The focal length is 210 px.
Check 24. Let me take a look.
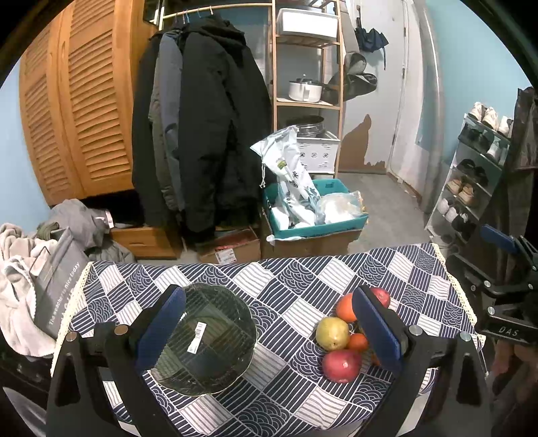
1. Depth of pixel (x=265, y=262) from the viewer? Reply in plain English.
Pixel (x=265, y=262) appears at a camera distance of 501 millimetres.
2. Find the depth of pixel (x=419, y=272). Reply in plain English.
The camera is separated from pixel (x=419, y=272) by 477 millimetres.
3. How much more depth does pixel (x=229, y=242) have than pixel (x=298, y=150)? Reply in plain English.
Relative to pixel (x=298, y=150), pixel (x=229, y=242) is further back by 171 millimetres.
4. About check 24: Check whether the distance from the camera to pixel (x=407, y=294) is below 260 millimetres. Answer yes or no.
no
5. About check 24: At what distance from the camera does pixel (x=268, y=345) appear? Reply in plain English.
From where the picture was taken, pixel (x=268, y=345) is about 343 millimetres away.
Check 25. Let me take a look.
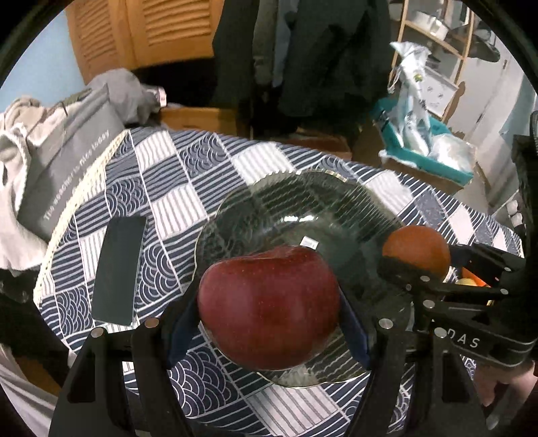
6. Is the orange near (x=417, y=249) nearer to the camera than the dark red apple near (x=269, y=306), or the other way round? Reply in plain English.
Of the dark red apple near (x=269, y=306) and the orange near (x=417, y=249), nearest the camera position is the dark red apple.
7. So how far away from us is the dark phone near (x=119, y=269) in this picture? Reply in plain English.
The camera is separated from the dark phone near (x=119, y=269) by 220 millimetres.
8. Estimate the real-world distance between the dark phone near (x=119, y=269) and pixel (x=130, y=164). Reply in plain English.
Measured point to point, the dark phone near (x=119, y=269) and pixel (x=130, y=164) are 195 millimetres apart.
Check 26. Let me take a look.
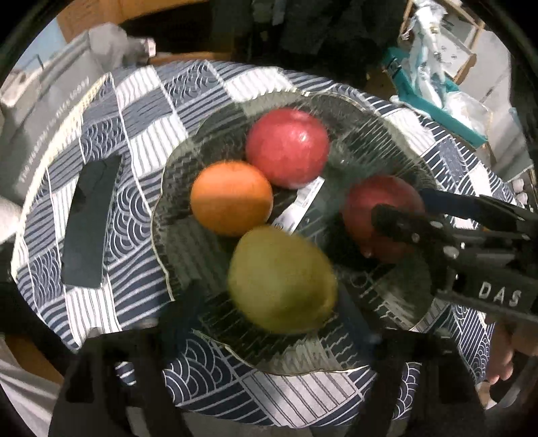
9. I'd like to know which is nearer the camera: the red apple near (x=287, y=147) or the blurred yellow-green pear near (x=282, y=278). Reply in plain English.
Looking at the red apple near (x=287, y=147) and the blurred yellow-green pear near (x=282, y=278), what sits nearer the lens is the blurred yellow-green pear.
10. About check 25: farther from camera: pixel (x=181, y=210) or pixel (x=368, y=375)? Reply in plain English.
For pixel (x=181, y=210) versus pixel (x=368, y=375), the deeper object is pixel (x=181, y=210).
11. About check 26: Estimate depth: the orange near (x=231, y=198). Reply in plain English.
The distance between the lens and the orange near (x=231, y=198) is 135 millimetres.
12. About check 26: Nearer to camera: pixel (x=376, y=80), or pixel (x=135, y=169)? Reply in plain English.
Comparing pixel (x=376, y=80) and pixel (x=135, y=169), the smaller distance from the camera belongs to pixel (x=135, y=169).
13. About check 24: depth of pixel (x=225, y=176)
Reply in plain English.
Measured from the camera, pixel (x=225, y=176) is 711 millimetres away.
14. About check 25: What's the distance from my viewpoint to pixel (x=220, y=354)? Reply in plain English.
Along the camera's viewing axis, pixel (x=220, y=354) is 186 millimetres out.
